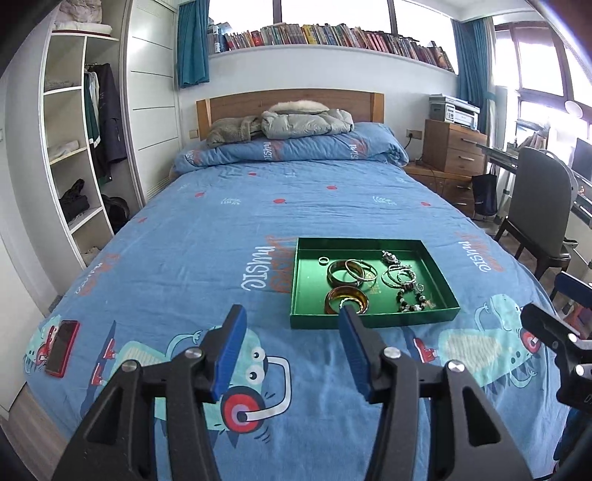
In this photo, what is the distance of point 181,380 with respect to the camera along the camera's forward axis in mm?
61

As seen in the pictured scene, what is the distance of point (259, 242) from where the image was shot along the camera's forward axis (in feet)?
1.849

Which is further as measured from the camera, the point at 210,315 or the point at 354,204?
the point at 354,204

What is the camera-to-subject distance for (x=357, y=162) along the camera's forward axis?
132.9 cm

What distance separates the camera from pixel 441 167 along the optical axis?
4.982 ft

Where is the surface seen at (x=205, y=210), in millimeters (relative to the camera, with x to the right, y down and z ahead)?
(-310, -137, 757)

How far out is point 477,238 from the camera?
55.5 cm

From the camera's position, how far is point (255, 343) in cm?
32.9

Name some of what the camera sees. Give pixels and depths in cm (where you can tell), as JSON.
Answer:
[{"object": "chair", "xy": [539, 211]}, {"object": "wooden dresser", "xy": [453, 149], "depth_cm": 137.7}, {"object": "green tray", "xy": [308, 281], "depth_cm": 43.7}, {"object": "red phone", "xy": [62, 346]}, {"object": "beaded bracelet", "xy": [410, 300]}, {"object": "small ring", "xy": [323, 260]}]

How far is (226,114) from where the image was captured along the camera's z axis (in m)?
1.595

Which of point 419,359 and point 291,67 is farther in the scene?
point 291,67

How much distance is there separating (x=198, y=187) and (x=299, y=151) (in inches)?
25.99

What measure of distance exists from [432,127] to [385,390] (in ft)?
7.219

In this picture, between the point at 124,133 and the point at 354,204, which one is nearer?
the point at 354,204

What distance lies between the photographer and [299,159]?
1333mm

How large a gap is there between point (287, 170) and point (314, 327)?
0.971 m

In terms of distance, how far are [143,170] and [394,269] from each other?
1.610 meters

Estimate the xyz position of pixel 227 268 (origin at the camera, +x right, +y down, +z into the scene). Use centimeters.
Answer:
(-14.3, 4.1, 47.9)
